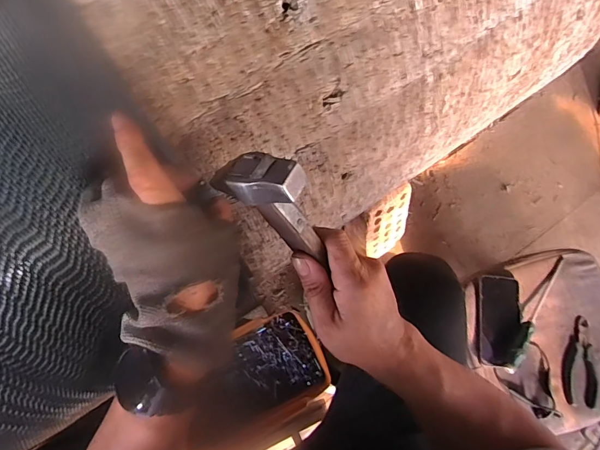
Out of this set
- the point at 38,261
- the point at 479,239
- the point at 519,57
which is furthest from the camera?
the point at 479,239

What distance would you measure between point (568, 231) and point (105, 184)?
108.1 centimetres

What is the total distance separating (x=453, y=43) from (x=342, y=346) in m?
0.325

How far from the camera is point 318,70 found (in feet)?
1.189

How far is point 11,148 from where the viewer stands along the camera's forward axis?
285mm

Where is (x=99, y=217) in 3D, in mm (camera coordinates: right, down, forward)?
(-137, -5, 271)

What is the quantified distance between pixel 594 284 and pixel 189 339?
77.7 cm

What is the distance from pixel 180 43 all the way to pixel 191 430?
43.9cm

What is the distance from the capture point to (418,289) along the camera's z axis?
526 mm

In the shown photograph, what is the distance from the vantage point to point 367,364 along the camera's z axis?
34.7cm

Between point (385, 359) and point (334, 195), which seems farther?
point (334, 195)

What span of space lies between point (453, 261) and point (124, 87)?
863mm

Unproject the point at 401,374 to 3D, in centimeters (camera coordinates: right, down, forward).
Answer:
(8.8, 13.0, 35.1)

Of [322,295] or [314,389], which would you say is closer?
[322,295]

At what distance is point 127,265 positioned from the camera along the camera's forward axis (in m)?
0.269

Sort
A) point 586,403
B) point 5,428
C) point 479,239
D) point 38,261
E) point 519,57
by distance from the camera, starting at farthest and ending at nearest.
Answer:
point 479,239, point 586,403, point 519,57, point 5,428, point 38,261

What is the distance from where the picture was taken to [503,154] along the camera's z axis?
103.7 cm

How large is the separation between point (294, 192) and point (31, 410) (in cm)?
35.5

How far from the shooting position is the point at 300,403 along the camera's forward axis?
52.0 cm

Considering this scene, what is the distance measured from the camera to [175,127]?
1.078 feet

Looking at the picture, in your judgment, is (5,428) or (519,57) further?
(519,57)

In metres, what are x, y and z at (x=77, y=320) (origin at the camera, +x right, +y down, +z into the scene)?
(-0.199, 0.085, 0.352)

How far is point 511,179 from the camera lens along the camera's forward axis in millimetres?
1034
